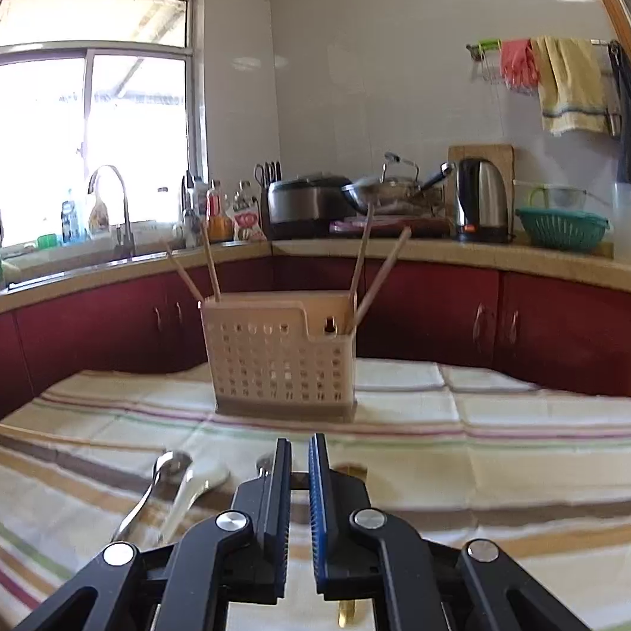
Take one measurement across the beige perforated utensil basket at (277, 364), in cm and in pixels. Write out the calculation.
Real span ≈ 18.4 cm
Edges: (208, 356), (354, 356)
Apparent span = 354 - 208 = 146 px
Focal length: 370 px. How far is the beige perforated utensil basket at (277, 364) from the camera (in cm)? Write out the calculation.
Depth = focal length · real span / apparent span = 370 · 18.4 / 146 = 46.6 cm
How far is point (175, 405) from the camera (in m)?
0.510
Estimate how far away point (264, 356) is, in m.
0.431
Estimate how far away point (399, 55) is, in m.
1.092
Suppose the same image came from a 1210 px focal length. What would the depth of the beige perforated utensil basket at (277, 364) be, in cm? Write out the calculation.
Depth = focal length · real span / apparent span = 1210 · 18.4 / 146 = 152.5 cm
